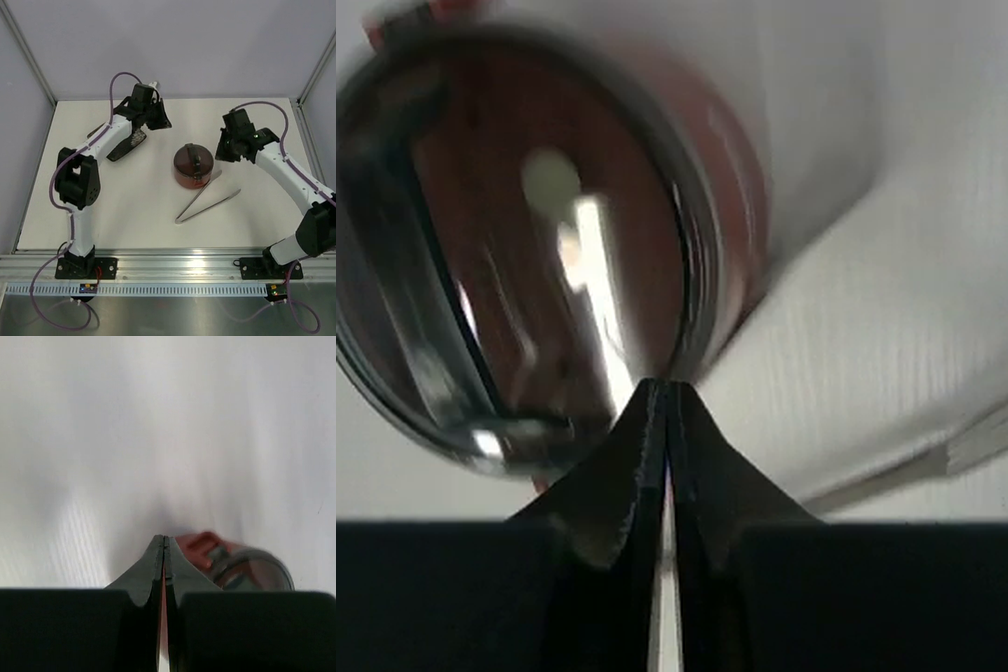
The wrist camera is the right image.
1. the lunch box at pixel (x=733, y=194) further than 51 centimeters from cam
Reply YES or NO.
NO
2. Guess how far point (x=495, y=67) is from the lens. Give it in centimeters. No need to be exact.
20 centimeters
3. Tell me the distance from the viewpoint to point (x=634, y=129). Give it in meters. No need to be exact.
0.19 meters
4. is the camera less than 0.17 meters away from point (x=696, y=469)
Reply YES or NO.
YES
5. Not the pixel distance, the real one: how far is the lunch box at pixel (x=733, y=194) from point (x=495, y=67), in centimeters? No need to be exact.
8 centimeters
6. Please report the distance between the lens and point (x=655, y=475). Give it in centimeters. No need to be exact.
10 centimeters
